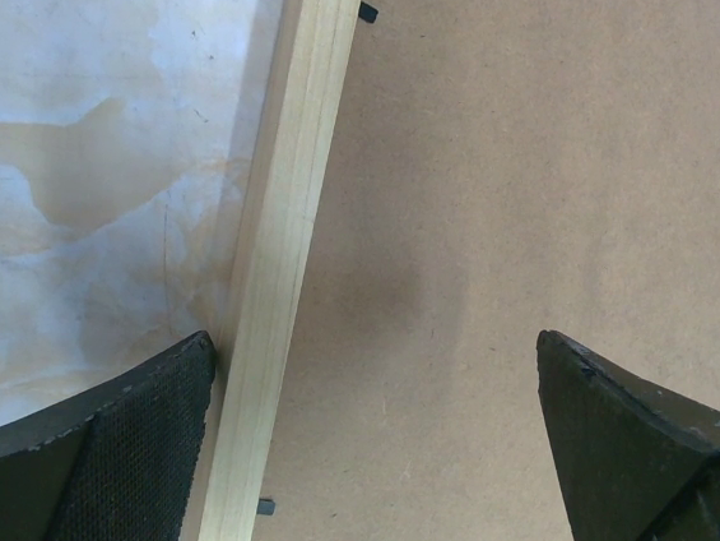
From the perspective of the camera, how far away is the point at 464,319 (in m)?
0.188

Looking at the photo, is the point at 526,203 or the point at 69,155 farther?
the point at 526,203

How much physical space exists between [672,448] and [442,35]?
0.132 metres

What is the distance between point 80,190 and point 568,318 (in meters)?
0.173

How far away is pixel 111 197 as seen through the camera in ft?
0.450

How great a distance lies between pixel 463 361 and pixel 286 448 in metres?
0.067

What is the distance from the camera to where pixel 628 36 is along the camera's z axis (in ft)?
0.659

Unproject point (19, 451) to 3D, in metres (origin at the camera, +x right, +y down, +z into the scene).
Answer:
(-0.043, 0.023, 0.071)

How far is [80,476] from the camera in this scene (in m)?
0.082

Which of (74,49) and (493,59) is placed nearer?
(74,49)

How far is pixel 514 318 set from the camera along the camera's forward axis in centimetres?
19.9

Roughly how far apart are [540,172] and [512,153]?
1.5 centimetres

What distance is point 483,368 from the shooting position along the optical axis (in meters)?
0.196

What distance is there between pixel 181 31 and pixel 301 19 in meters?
0.030

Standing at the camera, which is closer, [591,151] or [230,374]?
[230,374]

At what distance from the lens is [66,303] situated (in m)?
0.137

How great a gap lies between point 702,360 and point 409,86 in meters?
0.206

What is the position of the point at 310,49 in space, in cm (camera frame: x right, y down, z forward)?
(-1.3, -5.8, 14.5)

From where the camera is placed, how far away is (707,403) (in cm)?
27.0

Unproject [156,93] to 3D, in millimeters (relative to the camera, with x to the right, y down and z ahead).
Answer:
(-51, -44, 138)

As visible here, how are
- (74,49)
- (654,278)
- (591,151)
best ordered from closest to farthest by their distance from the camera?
(74,49), (591,151), (654,278)

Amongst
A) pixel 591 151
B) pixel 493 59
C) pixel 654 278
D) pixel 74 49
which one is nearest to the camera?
pixel 74 49

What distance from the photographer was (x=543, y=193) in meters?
0.195
